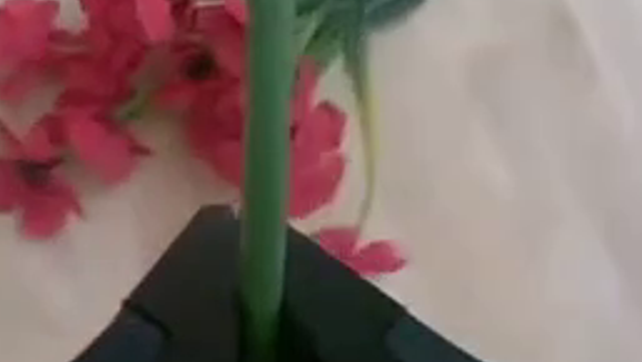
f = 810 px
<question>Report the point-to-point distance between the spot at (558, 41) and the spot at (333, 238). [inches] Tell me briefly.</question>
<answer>About 7.0 inches apart.</answer>
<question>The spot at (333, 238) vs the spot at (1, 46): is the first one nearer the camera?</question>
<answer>Nope.</answer>
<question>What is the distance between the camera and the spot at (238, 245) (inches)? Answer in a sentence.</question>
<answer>The camera is 3.6 inches from the spot at (238, 245).</answer>
